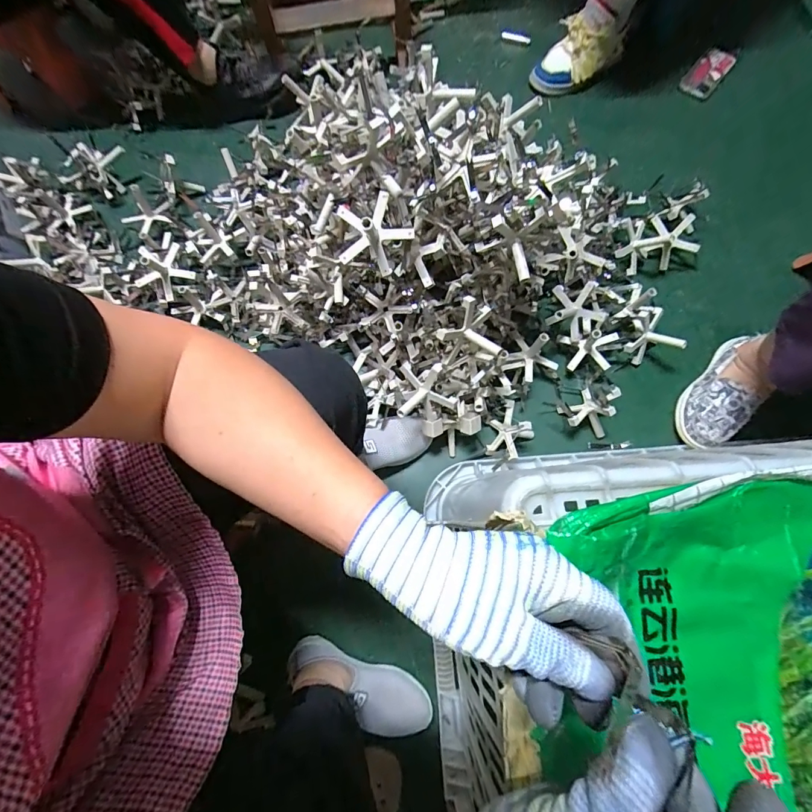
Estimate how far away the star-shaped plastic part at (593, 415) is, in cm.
72.7
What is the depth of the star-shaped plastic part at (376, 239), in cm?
53.2
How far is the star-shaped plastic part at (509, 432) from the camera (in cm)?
71.5
